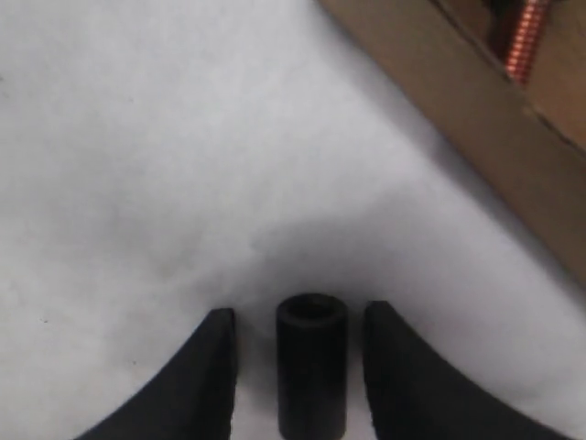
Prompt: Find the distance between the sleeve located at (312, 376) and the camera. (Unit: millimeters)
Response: around 104 mm

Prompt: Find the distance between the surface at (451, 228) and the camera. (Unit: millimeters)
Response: around 122 mm

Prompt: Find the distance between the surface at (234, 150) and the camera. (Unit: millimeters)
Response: around 113 mm

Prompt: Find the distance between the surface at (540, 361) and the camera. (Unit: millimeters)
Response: around 133 mm

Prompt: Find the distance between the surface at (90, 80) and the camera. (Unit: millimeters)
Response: around 107 mm

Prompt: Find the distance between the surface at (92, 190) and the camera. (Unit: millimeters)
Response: around 113 mm

